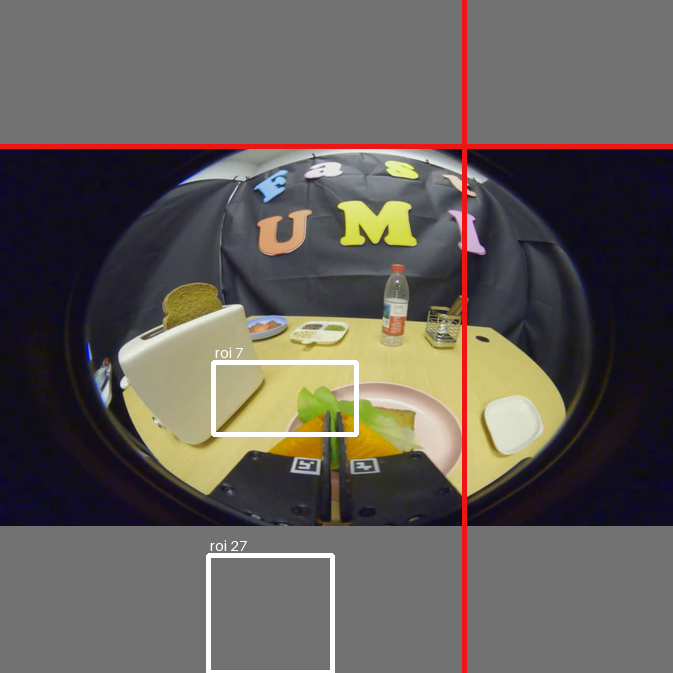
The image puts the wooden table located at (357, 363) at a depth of 362 mm.
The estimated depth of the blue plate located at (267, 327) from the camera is 538 mm.
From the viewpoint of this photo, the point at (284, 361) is 373 mm away.
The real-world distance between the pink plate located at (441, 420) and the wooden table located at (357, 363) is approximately 225 mm.
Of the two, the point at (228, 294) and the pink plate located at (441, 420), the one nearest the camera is the pink plate located at (441, 420).
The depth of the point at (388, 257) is 658 mm.
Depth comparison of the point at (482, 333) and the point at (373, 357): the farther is the point at (482, 333).
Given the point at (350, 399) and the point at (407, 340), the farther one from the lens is the point at (407, 340).
